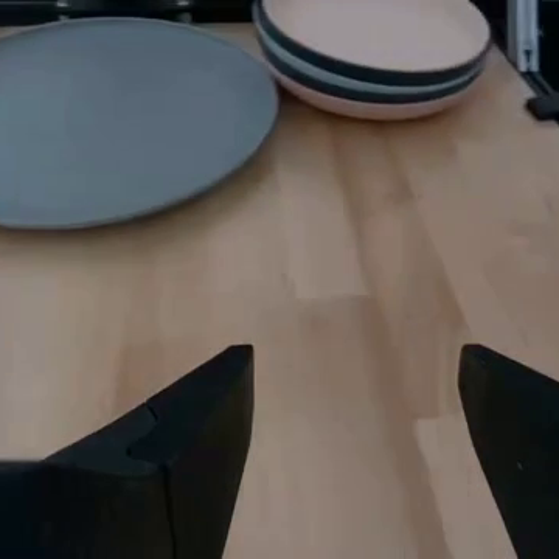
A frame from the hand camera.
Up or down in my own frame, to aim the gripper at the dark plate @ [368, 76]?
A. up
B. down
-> A
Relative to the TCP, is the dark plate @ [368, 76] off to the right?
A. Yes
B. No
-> A
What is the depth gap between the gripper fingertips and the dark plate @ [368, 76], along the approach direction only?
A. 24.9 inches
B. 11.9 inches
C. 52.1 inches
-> B
